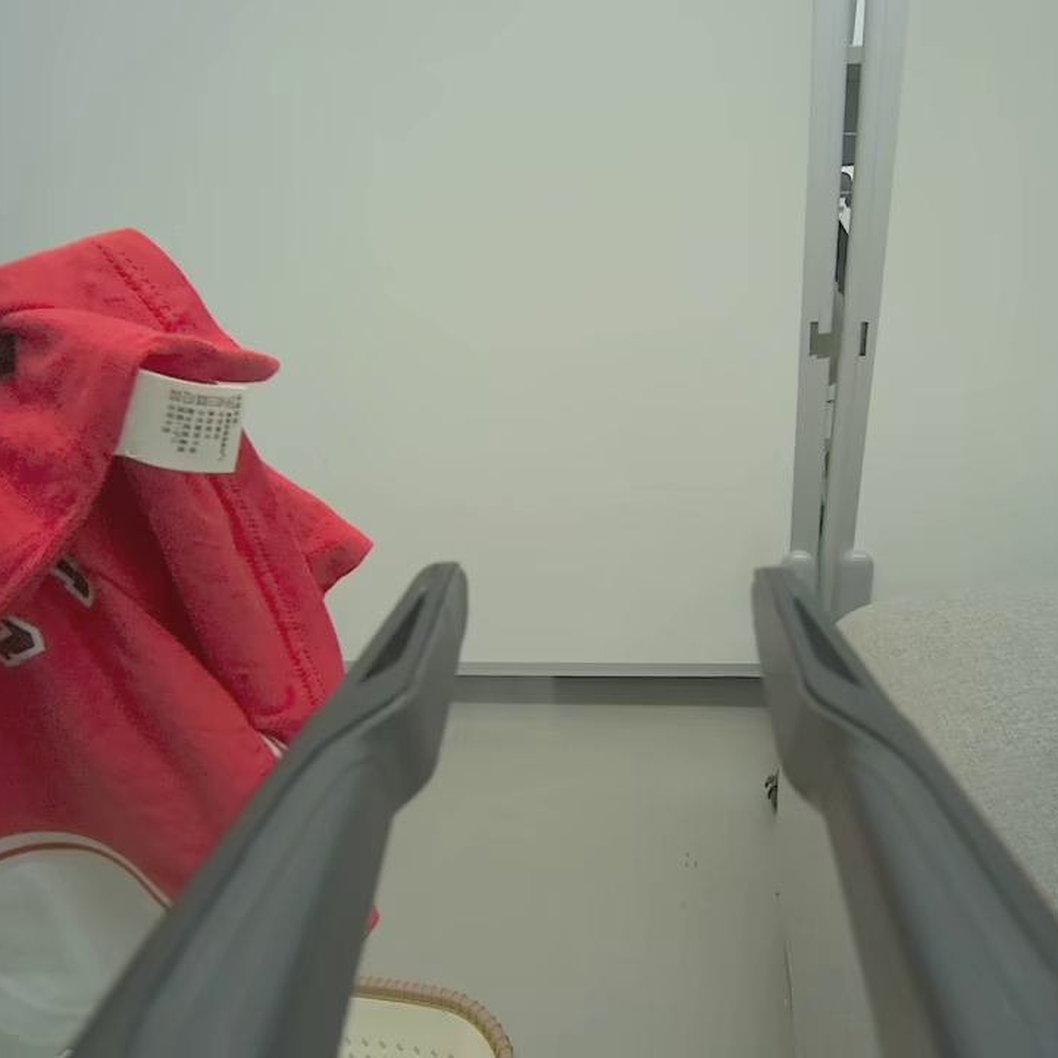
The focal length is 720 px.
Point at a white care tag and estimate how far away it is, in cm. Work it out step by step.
Position in the image: (185, 420)
Edge pixels: (172, 471), (192, 382)
Size in pixels = √((192 - 172)² + (471 - 382)²) = 91 px
True size ≈ 2.5 cm
Distance = focal length × true size / size in pixels = 720 × 2.5 / 91 = 19.8 cm
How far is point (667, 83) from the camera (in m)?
0.685
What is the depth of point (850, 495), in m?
0.813
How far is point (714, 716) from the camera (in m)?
0.933
